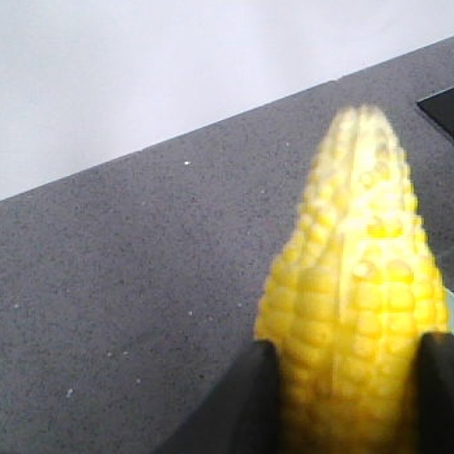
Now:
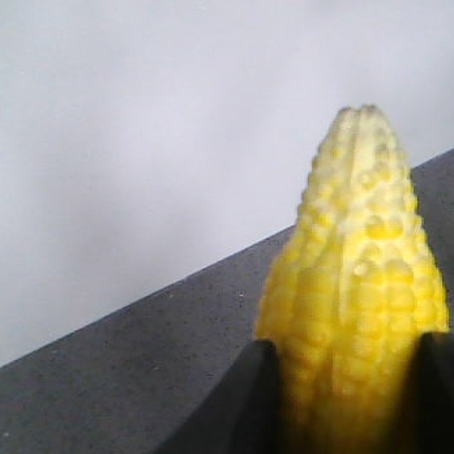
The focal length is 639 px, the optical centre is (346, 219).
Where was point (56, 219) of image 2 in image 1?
[30, 75]
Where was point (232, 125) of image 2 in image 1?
[176, 10]
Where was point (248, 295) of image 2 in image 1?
[193, 163]
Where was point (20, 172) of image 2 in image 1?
[0, 27]
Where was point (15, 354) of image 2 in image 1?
out of view
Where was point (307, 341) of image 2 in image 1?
moved
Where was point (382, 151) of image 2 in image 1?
moved
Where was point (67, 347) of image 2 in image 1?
[41, 195]
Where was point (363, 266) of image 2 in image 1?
moved
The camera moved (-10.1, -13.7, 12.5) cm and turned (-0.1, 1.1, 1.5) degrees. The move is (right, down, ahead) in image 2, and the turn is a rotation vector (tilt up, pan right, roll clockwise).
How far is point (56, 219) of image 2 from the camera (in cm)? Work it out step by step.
Match in image 1: (30, 75)
Lens distortion: small
Corrected for the turn = (30, 75) rotated by (0.1, -1.1, -1.5) degrees = (11, 81)
Shift in y = 81 - 219 = -138 px
Pixels from centre = 81 - 219 = -138 px
Depth = (focal length * move down - pixels from centre * move ahead) / shift = (639 * (-13.7) - (-138) * 12.5) / (-138) = (-8754.3 - (-1725)) / (-138) = -7029.3 / (-138) = 50.9 cm
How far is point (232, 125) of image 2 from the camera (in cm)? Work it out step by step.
Match in image 1: (176, 10)
Lens distortion: small
Corrected for the turn = (176, 10) rotated by (0.1, -1.1, -1.5) degrees = (157, 12)
Shift in y = 12 - 125 = -113 px
Pixels from centre = 12 - 219 = -207 px
Depth = (focal length * move down - pixels from centre * move ahead) / shift = (639 * (-13.7) - (-207) * 12.5) / (-113) = (-8754.3 - (-2587.5)) / (-113) = -6166.8 / (-113) = 54.6 cm
